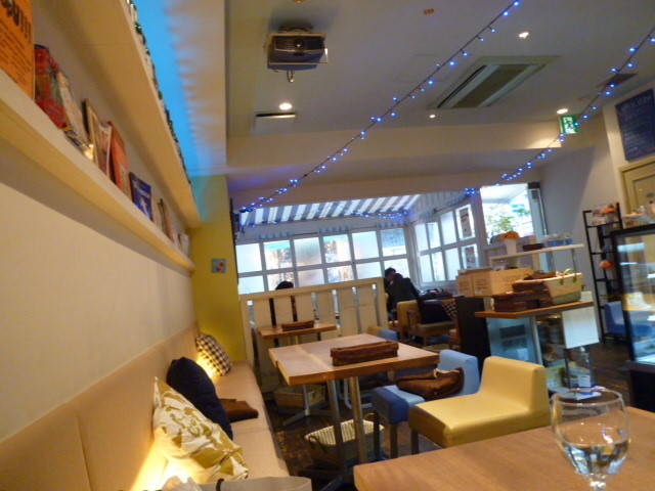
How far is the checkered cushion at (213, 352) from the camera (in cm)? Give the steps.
Edge pixels: (197, 336), (227, 374)
Physical size ≈ 39.4 cm
Size in pixels = sqrt((227 - 197)^2 + (374 - 336)^2) = 48 px
Focal length ≈ 470 px
Depth = focal length * physical size / size in pixels = 470 * 39.4 / 48 = 385.8 cm
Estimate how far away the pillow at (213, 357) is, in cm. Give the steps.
Edge pixels: (197, 335), (226, 374)
Physical size ≈ 39.7 cm
Size in pixels = sqrt((226 - 197)^2 + (374 - 335)^2) = 49 px
Depth = focal length * physical size / size in pixels = 470 * 39.7 / 49 = 380.8 cm
